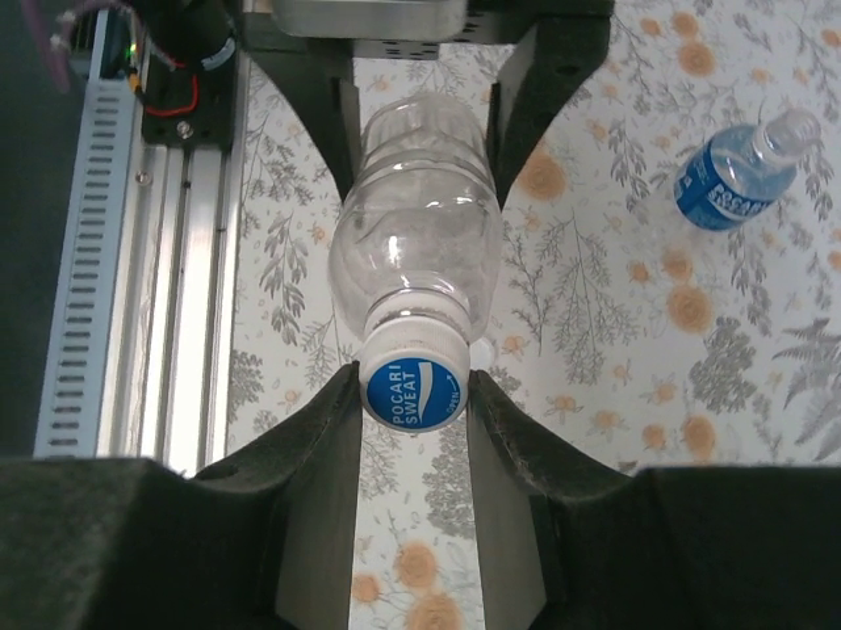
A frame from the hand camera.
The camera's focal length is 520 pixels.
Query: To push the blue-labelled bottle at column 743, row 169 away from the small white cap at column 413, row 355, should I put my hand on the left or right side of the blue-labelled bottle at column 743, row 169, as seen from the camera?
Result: left
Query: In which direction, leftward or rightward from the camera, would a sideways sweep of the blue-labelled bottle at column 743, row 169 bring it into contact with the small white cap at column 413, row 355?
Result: leftward
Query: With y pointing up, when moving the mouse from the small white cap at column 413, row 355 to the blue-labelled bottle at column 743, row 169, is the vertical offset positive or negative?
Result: positive
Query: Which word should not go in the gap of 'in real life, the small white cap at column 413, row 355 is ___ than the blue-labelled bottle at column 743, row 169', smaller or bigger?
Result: bigger
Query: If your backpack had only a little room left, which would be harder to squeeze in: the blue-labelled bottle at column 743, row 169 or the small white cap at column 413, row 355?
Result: the blue-labelled bottle
